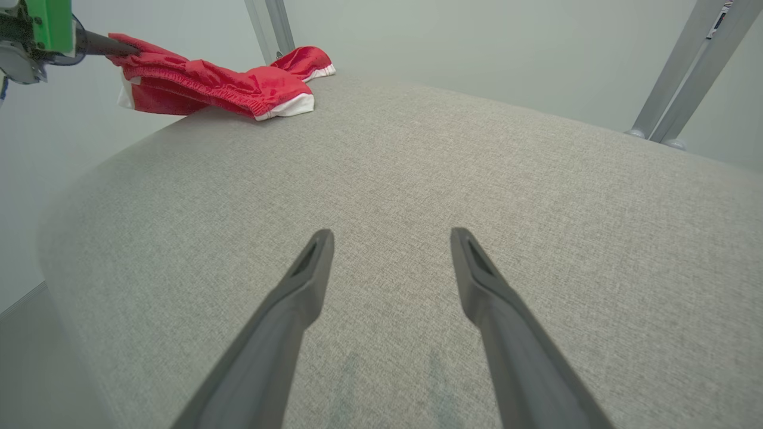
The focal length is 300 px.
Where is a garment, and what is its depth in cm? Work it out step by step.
Position in the image: (226, 83)
Endpoints: (122, 72), (307, 85)
Span in pixels = √((307 - 122)² + (85 - 72)²) = 185 px
Actual span ≈ 22.8 cm
Distance from the camera = focal length × actual span / span in pixels = 300 × 22.8 / 185 = 37.0 cm
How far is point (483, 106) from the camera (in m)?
0.372
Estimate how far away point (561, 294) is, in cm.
18.3
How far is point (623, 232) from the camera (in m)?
0.210
